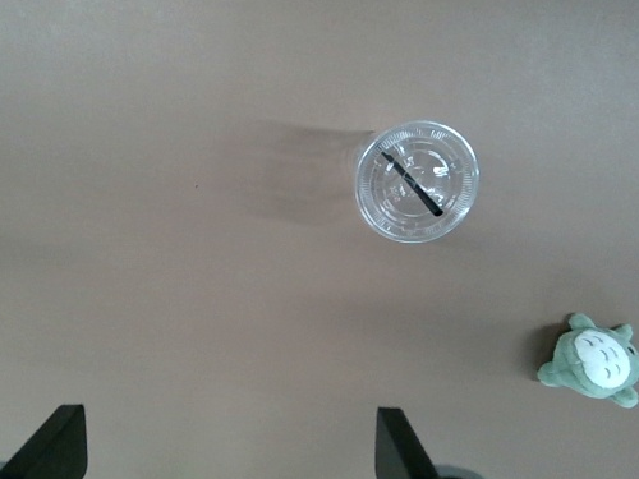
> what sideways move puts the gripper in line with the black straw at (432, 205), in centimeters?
13.2 centimeters to the right
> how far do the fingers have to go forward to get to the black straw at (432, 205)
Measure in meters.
about 0.205 meters
